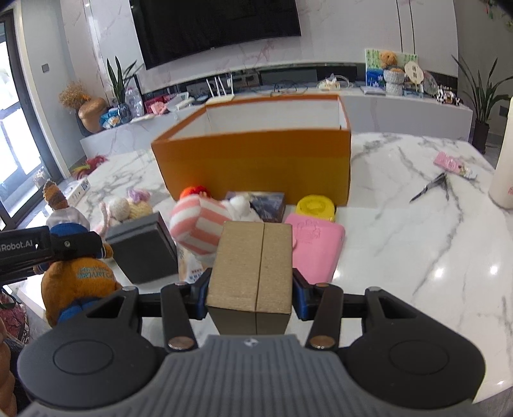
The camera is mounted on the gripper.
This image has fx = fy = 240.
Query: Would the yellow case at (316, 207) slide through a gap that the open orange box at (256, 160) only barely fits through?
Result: yes
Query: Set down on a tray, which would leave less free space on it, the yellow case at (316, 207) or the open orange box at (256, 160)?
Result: the open orange box
